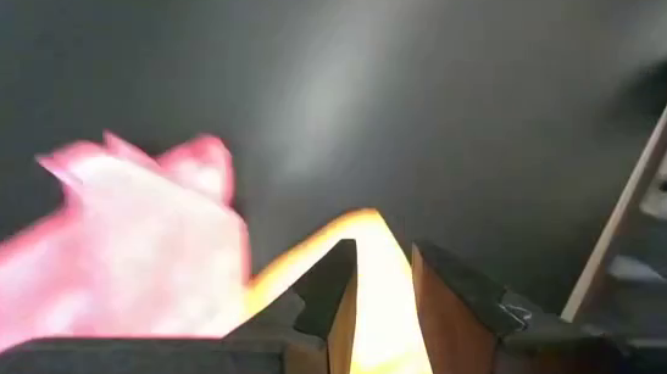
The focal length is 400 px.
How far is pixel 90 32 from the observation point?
222 millimetres

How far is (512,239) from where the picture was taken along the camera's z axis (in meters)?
0.31

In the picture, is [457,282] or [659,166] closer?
[457,282]

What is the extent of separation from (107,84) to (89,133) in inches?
1.16

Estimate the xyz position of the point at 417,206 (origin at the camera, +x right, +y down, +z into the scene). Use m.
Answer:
(0.062, 0.014, 0.286)

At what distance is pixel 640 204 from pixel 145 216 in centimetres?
38.9

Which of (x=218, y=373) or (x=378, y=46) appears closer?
(x=218, y=373)

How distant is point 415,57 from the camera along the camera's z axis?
0.27 meters

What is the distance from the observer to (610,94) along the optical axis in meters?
0.32

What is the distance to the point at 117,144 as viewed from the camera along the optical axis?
0.23 m

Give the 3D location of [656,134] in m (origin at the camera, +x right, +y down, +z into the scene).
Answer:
(0.285, -0.046, 0.333)

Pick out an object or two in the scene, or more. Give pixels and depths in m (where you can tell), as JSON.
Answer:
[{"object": "orange-yellow towel", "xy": [321, 249]}, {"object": "pink towel", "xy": [139, 243], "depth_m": 0.206}]

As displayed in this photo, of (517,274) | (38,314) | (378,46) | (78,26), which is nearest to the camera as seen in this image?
(38,314)

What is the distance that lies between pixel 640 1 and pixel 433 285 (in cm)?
37.1

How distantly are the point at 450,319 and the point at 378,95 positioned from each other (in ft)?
0.70

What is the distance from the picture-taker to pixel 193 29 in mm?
234

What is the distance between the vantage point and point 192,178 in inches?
8.73

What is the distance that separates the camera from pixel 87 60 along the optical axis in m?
0.22
